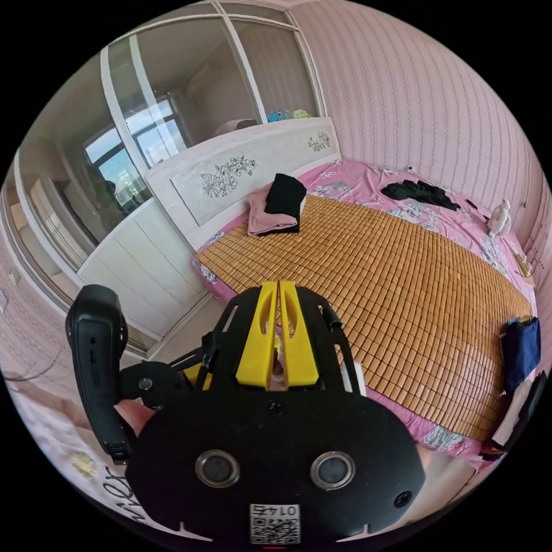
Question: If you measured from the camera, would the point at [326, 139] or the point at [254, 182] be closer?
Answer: The point at [254, 182].

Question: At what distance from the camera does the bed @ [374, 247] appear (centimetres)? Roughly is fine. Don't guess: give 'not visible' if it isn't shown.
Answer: 71 cm.

